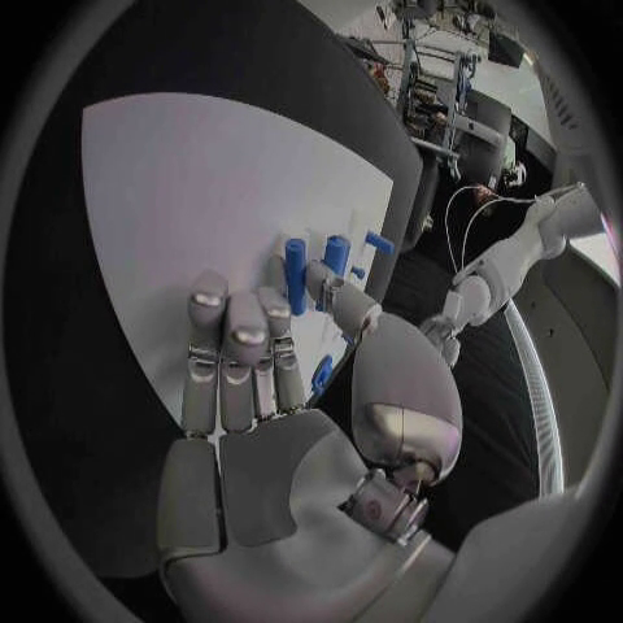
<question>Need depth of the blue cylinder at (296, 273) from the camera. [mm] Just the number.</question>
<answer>127</answer>
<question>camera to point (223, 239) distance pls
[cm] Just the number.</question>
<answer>9.2</answer>
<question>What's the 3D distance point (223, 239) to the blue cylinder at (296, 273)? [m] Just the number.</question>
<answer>0.055</answer>
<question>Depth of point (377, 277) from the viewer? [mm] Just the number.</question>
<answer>455</answer>
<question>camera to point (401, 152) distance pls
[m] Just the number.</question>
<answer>0.254</answer>
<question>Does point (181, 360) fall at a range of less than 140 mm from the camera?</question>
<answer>Yes.</answer>
